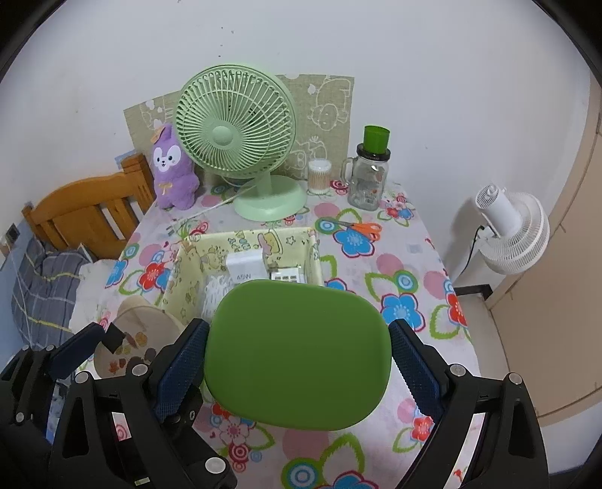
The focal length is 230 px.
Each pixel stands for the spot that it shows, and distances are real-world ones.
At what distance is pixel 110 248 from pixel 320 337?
102.4cm

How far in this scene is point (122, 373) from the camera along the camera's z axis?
10.0 centimetres

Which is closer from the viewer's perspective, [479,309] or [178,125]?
[178,125]

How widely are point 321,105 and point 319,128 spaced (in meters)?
0.060

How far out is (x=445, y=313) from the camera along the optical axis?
0.333 m

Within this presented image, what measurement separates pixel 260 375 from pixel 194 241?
283 mm

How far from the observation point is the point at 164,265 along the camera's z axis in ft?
1.359

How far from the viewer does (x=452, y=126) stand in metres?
0.461

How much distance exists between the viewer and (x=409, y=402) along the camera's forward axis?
0.807ft

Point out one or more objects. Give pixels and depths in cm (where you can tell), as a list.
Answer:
- purple plush (171,173): 46.7 cm
- swab jar (318,175): 51.4 cm
- green lid (376,140): 39.2 cm
- white floor fan (511,230)
- green rounded case (297,339): 10.2 cm
- green desk fan (234,139): 31.3 cm

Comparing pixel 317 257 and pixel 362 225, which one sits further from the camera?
pixel 362 225

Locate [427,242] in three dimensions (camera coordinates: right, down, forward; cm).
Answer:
(27.5, -3.3, 44.5)

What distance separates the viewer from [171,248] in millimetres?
444

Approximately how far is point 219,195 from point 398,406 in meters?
0.598

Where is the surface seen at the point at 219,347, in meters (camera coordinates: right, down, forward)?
(-0.038, 0.042, 0.099)

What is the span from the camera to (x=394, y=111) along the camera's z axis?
45.7 centimetres

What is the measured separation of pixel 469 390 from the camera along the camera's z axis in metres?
0.053

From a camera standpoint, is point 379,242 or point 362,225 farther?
point 362,225
